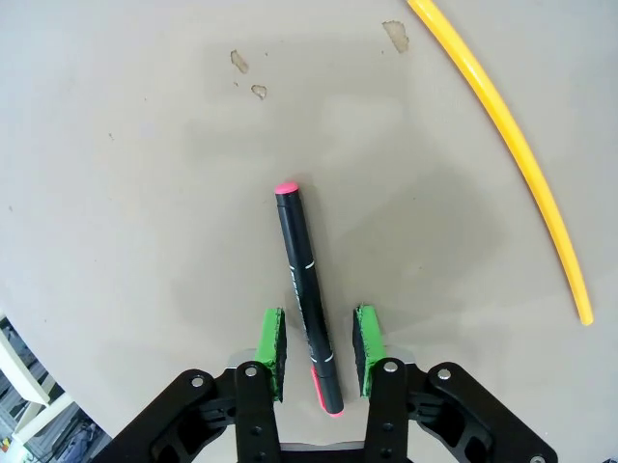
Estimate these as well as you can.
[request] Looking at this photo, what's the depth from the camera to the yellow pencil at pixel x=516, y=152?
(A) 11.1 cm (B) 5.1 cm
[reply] A
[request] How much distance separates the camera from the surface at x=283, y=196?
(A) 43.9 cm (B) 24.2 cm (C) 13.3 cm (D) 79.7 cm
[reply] C
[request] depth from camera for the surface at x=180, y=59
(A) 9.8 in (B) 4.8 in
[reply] B
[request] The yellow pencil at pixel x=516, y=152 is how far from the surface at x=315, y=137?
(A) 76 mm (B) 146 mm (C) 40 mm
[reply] A
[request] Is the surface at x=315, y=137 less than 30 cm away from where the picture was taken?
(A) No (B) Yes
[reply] B
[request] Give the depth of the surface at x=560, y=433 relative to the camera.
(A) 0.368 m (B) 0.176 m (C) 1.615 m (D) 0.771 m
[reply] B
